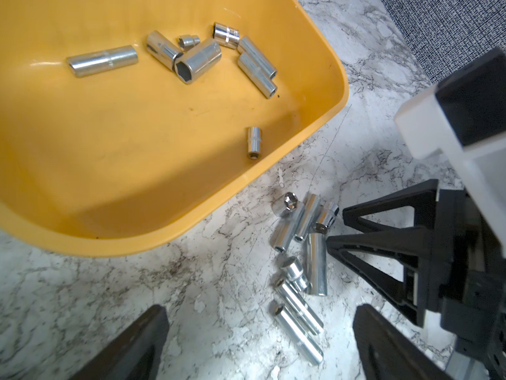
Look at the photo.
To align with the gripper, the long socket near column 306, row 345 must be shifted in the image frame to the left.
The side of the image the short socket near column 163, row 49 must move toward to reach the long socket near column 306, row 345 is the right.
To line the chrome socket near column 101, row 61 up with the gripper, the robot's other arm would have to move it in this image to the right.
The vertical direction in the image that takes the gripper away from the short socket near column 163, row 49 is down.
The vertical direction in the picture that takes the short socket near column 163, row 49 to the long socket near column 306, row 345 is down.
Considering only the image's vertical axis, the way the long socket near column 306, row 345 lies from the chrome socket near column 101, row 61 is down.
